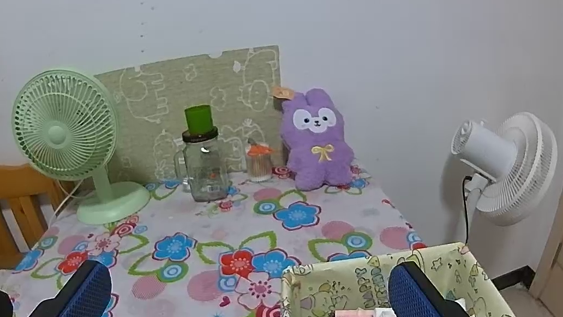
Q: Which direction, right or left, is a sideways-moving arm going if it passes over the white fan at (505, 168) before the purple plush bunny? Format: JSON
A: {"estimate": "left"}
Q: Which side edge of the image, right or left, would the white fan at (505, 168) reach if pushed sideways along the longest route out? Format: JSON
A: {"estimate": "left"}
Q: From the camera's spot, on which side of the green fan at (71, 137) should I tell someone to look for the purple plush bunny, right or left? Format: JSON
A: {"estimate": "right"}
